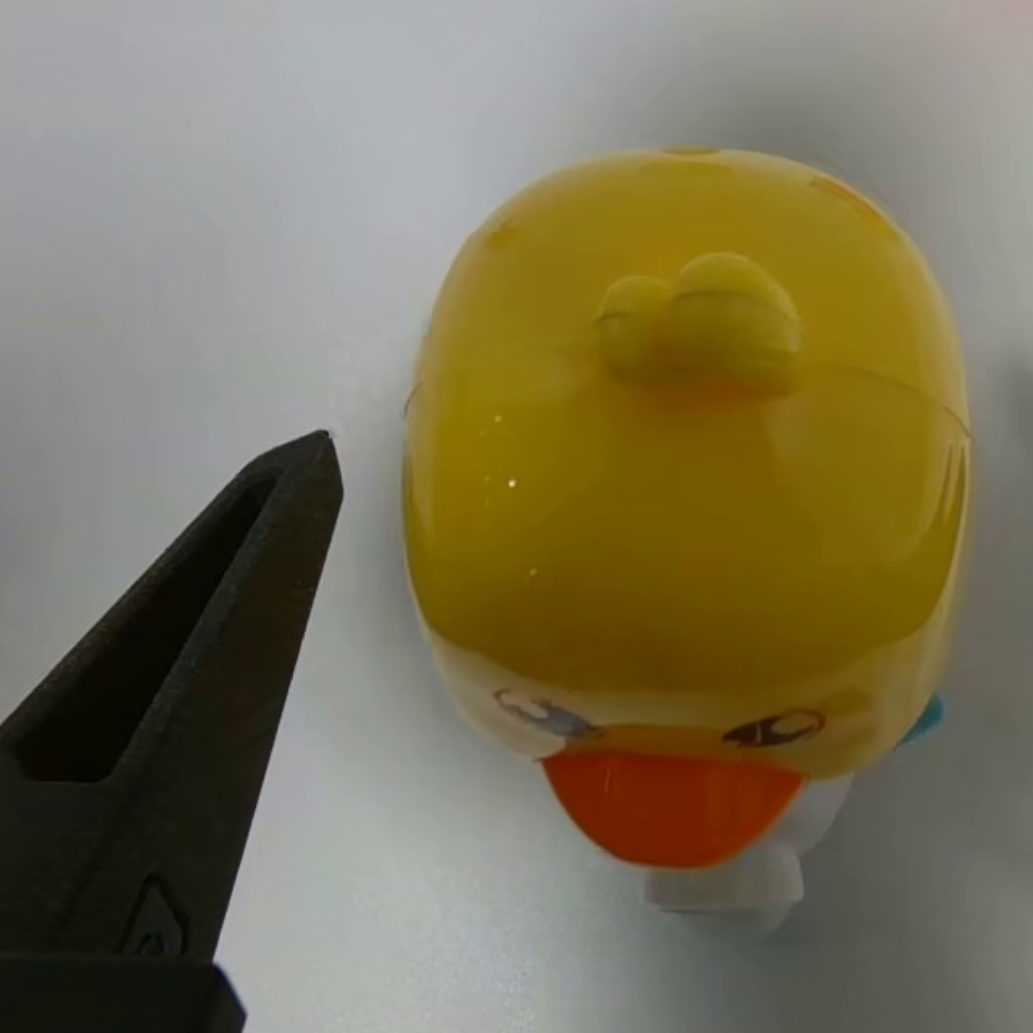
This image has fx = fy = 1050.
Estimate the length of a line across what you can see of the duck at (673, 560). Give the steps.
True size ≈ 5.8 cm
Edge pixels: (630, 865), (732, 152)
Apparent size = √((732 − 630)² + (865 − 152)²) = 720 px
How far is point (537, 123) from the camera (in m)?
0.210
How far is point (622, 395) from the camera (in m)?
0.069
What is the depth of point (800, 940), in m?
0.171
